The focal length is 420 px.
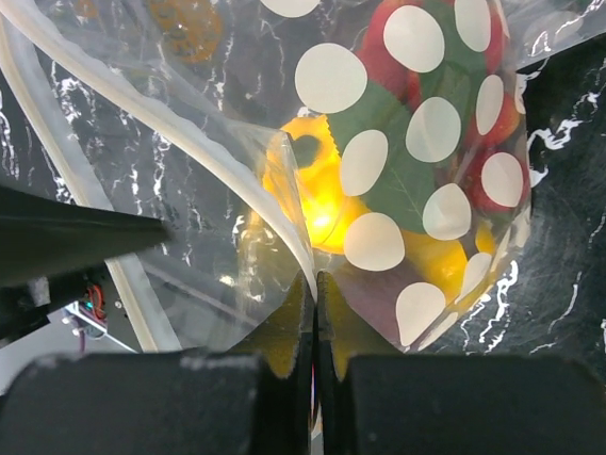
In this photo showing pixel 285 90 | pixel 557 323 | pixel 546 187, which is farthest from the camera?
pixel 557 323

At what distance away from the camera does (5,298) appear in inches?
17.62

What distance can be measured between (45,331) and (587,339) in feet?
2.34

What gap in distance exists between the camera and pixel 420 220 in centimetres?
18.0

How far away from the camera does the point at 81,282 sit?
537mm

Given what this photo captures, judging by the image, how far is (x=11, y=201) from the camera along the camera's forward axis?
0.415 feet

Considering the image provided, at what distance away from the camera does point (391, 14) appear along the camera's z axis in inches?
6.71

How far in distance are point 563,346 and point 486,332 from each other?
5.5cm

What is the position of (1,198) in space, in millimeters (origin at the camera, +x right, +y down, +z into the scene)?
(-89, -8, 125)

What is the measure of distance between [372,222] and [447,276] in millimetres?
47

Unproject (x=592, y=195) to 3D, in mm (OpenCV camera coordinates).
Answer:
(191, -21, 264)

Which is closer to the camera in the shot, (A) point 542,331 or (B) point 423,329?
(B) point 423,329

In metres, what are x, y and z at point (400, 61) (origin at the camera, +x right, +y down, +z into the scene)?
(0.040, -0.068, 0.169)

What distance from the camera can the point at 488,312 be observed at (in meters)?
0.32

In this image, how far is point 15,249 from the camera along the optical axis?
0.14 m

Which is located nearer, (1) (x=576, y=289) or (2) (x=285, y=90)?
(2) (x=285, y=90)

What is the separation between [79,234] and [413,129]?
0.437 ft

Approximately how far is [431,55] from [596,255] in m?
0.20

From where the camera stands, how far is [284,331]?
0.09 metres

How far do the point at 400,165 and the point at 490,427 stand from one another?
0.15 m

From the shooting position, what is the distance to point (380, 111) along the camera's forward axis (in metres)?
0.17

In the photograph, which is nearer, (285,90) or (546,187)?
(285,90)

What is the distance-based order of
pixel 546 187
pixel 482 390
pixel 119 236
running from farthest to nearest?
pixel 546 187
pixel 119 236
pixel 482 390
